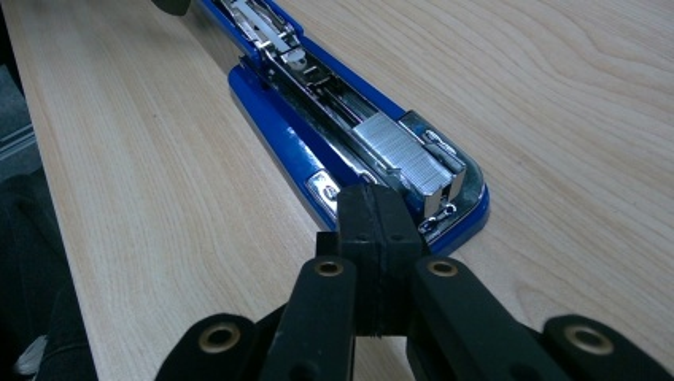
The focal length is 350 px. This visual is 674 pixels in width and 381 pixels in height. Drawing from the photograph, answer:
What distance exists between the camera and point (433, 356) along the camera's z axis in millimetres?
64

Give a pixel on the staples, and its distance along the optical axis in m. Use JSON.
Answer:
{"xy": [401, 156], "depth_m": 0.107}

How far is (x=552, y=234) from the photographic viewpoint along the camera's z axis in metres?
0.123

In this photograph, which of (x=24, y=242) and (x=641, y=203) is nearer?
(x=641, y=203)

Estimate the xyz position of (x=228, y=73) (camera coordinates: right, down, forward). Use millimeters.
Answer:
(-59, -64, 190)

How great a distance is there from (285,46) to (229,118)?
4.8 centimetres

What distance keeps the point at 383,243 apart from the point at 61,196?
0.165 meters

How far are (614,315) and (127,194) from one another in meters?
0.192

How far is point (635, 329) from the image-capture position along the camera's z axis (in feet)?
0.344

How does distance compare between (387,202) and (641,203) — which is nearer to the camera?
(387,202)

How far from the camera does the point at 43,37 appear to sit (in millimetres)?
233

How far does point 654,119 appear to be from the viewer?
141mm

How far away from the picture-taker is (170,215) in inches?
5.81

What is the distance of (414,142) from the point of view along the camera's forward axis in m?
0.110

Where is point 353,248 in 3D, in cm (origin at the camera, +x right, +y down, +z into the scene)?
(0.4, 1.2, 7.3)

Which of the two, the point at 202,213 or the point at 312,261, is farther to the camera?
the point at 202,213

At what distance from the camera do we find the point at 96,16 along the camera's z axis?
23.8 cm
